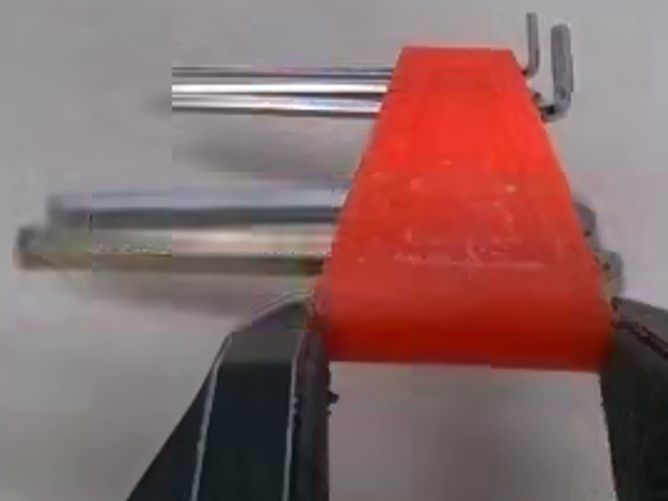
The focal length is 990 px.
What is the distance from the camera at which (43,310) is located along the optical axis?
114 millimetres

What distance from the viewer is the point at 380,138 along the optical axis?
0.109 metres

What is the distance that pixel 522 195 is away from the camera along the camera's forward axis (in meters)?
0.099

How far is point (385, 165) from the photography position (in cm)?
10.5

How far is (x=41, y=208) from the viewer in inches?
4.82

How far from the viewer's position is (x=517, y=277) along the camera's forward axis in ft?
0.294

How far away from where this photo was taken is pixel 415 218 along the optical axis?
3.82 inches

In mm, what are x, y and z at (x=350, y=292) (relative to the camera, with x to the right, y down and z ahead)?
(1, 4, 89)

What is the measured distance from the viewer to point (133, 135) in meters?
0.130

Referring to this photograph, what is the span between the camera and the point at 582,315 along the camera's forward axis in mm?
88

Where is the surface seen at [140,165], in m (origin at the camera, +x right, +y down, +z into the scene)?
(-0.025, -0.011, 0.128)
